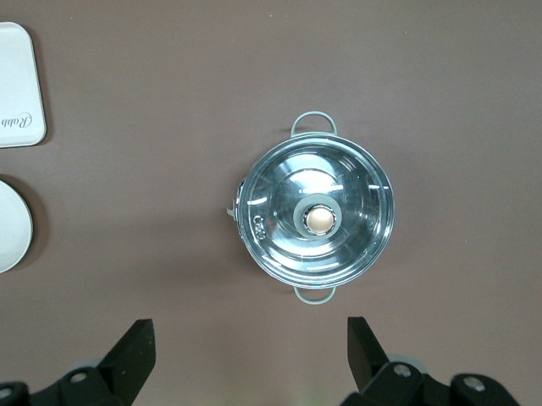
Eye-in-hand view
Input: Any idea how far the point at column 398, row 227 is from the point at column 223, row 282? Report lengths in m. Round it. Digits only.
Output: 0.36
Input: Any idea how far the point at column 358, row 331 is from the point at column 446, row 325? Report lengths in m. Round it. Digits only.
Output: 0.65
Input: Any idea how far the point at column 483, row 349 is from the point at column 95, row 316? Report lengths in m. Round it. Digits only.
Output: 0.80
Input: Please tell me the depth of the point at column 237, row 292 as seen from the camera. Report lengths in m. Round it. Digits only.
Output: 0.66
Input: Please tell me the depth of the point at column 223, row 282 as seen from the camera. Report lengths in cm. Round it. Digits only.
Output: 66
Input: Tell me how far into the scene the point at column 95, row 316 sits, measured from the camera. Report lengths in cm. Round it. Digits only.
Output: 67
